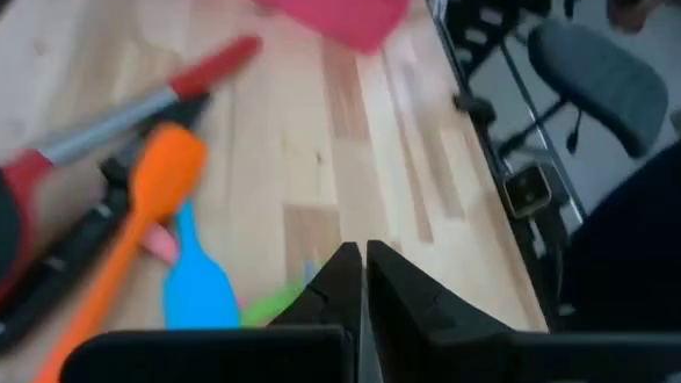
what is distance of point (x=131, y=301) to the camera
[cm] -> 21.9
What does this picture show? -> A black gripper is held over a light wooden table with colorful kitchen utensils lying on its left side.
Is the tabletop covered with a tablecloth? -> No, the wooden surface is bare.
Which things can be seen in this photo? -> Wooden table, colorful utensils, black gripper, pink object, dark padded seat or armrest
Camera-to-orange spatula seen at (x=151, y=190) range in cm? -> 23.1
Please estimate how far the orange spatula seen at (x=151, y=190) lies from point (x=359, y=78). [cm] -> 25.5
